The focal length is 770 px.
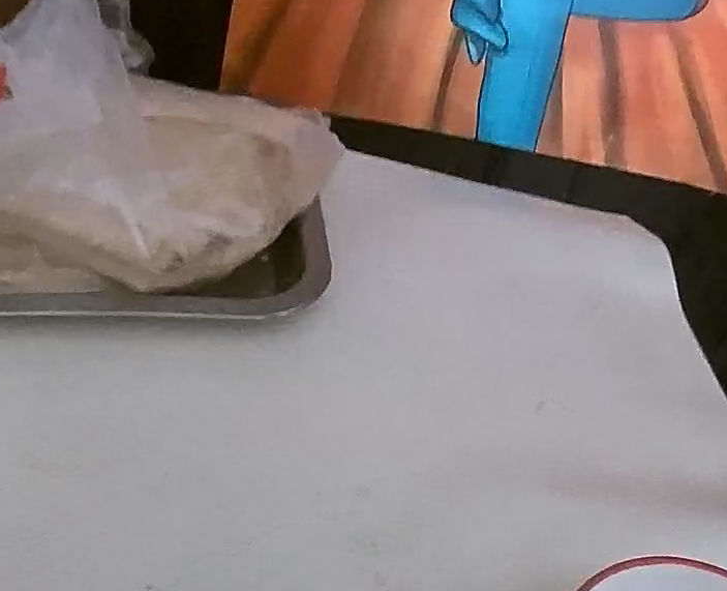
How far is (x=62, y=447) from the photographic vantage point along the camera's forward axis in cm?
24.2

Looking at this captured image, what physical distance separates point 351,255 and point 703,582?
0.22 m

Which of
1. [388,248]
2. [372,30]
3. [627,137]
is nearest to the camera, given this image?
[388,248]

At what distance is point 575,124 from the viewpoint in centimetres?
75.1

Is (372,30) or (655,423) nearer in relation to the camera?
(655,423)

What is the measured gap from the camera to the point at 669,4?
2.212ft

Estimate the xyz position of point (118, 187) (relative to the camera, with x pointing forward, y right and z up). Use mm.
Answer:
(284, -93, 44)

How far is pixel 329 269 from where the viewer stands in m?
0.33

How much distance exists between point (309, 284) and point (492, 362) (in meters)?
0.08

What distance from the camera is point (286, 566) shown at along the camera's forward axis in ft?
0.72

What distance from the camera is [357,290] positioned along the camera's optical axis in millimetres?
344

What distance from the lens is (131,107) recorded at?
0.984ft

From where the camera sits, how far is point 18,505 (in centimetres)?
21.9

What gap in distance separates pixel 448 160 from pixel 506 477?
1.782 ft

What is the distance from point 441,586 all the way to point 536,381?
0.12 m

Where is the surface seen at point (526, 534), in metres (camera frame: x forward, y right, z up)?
(0.246, 0.055, -0.079)

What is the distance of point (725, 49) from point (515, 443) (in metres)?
0.61

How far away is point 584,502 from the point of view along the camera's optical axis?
0.865 ft

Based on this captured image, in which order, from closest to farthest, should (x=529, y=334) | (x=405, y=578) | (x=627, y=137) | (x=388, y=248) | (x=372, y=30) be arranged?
(x=405, y=578), (x=529, y=334), (x=388, y=248), (x=372, y=30), (x=627, y=137)

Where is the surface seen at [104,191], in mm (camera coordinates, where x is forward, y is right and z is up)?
(282, -97, 42)

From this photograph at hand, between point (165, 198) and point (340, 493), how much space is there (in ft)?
0.43

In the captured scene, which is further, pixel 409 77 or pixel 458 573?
pixel 409 77

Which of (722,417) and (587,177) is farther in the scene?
(587,177)
